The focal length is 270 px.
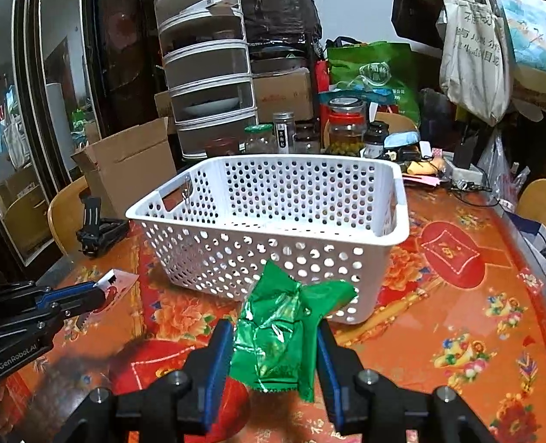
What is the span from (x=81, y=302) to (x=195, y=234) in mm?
132

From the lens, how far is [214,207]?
477 mm

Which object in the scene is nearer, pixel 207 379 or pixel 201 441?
pixel 207 379

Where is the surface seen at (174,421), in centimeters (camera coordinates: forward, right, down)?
(5.2, -2.7, 5.2)

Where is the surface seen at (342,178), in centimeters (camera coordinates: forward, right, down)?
(39.0, 10.5, -6.7)

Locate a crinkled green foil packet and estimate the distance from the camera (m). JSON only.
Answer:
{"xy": [283, 328], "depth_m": 0.119}

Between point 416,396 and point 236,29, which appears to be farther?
point 236,29

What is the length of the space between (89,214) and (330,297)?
0.55 meters

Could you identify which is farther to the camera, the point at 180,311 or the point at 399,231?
the point at 180,311

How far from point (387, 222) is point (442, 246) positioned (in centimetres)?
15.0

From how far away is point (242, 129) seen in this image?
0.71 metres

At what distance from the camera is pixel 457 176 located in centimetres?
58.2

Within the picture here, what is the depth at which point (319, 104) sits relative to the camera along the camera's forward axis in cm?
110.5

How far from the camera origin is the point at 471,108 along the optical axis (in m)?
0.61

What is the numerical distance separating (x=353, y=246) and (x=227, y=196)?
0.32m

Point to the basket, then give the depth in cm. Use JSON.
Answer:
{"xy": [274, 241], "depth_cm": 22.8}

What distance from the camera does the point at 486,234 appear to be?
38.7 centimetres

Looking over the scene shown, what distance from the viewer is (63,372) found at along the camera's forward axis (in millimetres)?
233

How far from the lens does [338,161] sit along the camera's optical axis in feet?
1.25
